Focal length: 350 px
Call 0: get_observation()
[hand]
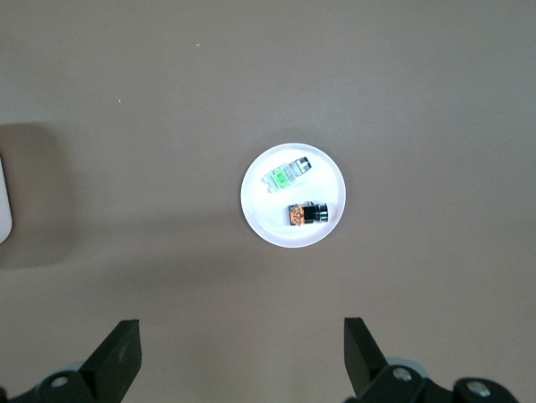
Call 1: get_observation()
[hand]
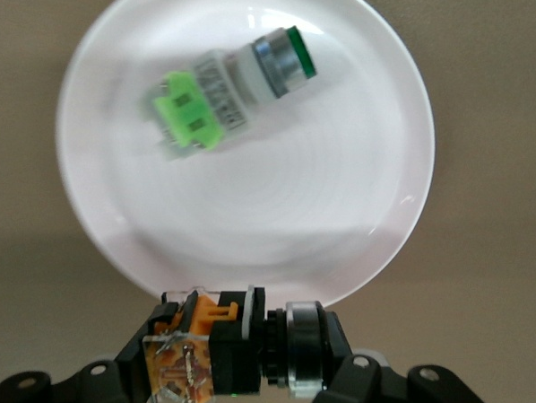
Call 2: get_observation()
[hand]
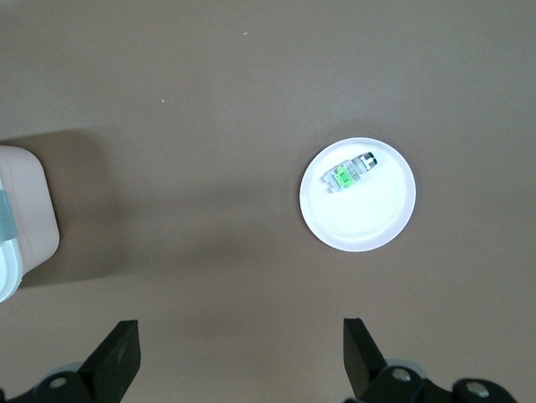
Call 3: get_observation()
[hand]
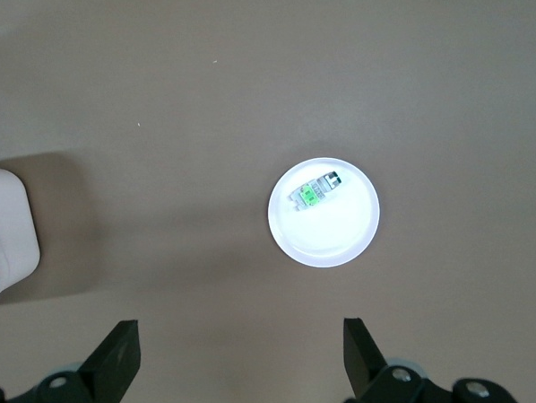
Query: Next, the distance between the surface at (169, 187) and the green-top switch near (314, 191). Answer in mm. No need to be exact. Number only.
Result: 248
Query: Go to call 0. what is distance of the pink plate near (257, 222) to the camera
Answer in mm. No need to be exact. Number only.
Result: 624
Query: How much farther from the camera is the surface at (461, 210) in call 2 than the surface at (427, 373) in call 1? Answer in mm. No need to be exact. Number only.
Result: 469
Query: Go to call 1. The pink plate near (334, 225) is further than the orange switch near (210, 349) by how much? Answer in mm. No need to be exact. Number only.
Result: 81
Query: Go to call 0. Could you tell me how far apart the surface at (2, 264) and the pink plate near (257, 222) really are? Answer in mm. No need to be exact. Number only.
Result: 478
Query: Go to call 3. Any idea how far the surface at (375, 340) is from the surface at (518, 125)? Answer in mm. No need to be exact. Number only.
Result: 435
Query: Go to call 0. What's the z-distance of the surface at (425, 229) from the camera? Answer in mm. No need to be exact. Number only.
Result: 639
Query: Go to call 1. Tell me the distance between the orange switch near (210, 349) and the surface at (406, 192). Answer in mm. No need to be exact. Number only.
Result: 124
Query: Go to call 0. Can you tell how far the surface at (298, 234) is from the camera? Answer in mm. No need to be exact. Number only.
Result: 630
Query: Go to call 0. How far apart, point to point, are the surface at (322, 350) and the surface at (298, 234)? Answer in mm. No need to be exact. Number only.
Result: 232
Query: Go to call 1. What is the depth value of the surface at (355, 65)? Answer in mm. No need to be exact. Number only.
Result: 164
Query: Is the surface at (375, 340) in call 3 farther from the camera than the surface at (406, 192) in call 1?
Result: yes
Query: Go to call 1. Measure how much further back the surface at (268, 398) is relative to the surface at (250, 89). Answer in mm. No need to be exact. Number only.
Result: 117
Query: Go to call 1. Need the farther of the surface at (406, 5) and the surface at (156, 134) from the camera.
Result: surface at (156, 134)
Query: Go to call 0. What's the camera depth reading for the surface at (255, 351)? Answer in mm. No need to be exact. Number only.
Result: 660
